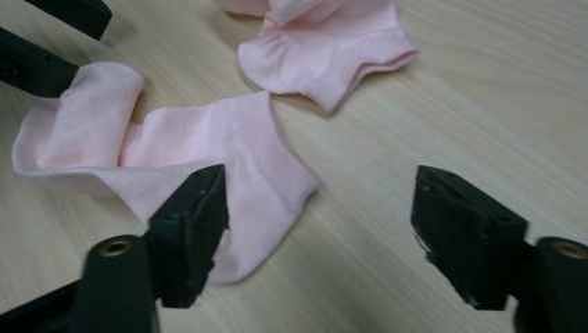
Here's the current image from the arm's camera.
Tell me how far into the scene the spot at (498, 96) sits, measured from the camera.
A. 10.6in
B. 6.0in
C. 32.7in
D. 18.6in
B. 6.0in
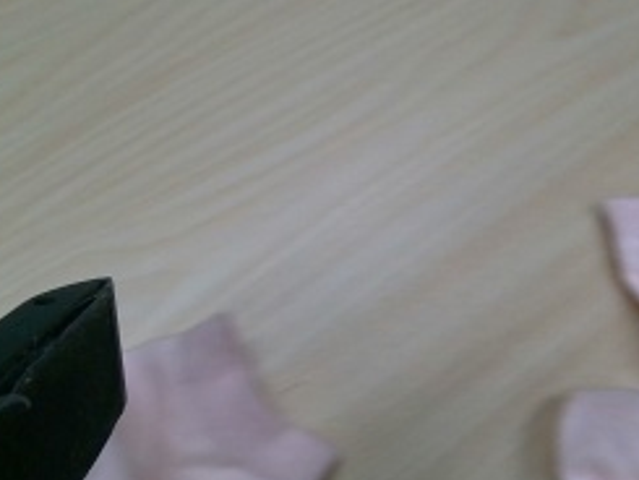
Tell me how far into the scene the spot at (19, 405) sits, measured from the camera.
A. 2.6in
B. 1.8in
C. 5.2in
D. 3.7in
A. 2.6in
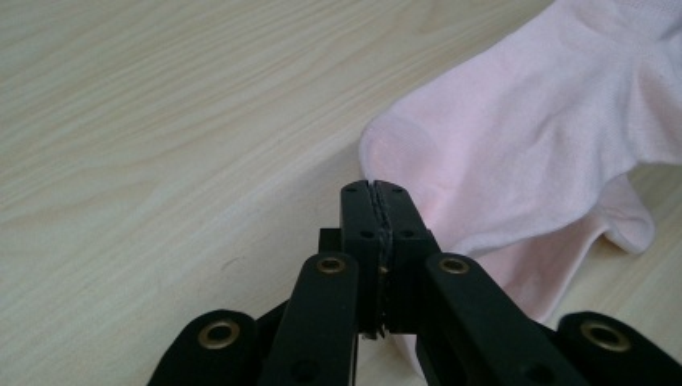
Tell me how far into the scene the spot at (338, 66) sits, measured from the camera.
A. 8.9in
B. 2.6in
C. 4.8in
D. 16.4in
A. 8.9in
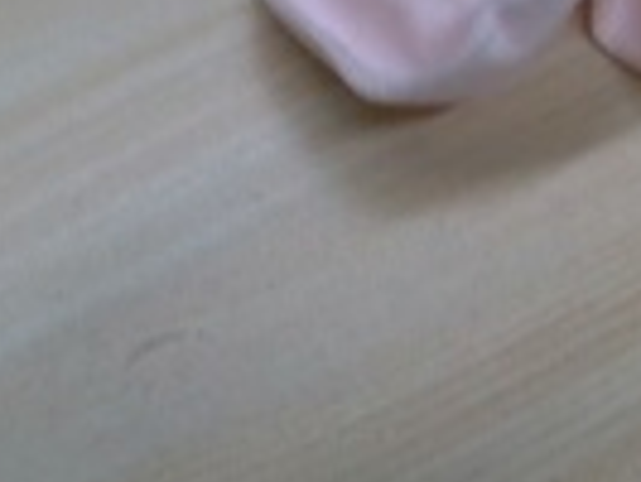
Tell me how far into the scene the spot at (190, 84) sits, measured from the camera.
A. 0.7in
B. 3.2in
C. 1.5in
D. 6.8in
D. 6.8in
